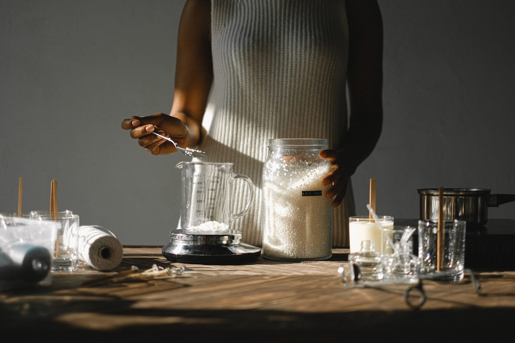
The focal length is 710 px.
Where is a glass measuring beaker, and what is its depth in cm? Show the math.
Pixel: (209, 196)
Endpoints: (208, 231), (210, 162)
Span in the image = sqrt((210 - 208)^2 + (231 - 162)^2) = 69 px
Physical span ≈ 13.3 cm
Depth = focal length * physical span / span in the image = 710 * 13.3 / 69 = 136.9 cm
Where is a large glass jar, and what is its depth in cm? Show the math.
Pixel: (296, 201)
Endpoints: (295, 139), (298, 259)
Span in the image = sqrt((298 - 295)^2 + (259 - 139)^2) = 120 px
Physical span ≈ 22.8 cm
Depth = focal length * physical span / span in the image = 710 * 22.8 / 120 = 134.9 cm
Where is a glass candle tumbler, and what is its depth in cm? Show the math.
Pixel: (448, 249)
Endpoints: (437, 220), (445, 280)
Span in the image = sqrt((445 - 437)^2 + (280 - 220)^2) = 61 px
Physical span ≈ 10.1 cm
Depth = focal length * physical span / span in the image = 710 * 10.1 / 61 = 117.6 cm
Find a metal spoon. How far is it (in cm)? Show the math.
Pixel: (184, 150)
Endpoints: (152, 132), (204, 157)
Span in the image = sqrt((204 - 152)^2 + (157 - 132)^2) = 58 px
Physical span ≈ 11.5 cm
Depth = focal length * physical span / span in the image = 710 * 11.5 / 58 = 140.8 cm
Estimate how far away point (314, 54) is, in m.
1.666
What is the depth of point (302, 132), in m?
1.708
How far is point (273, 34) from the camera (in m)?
1.681
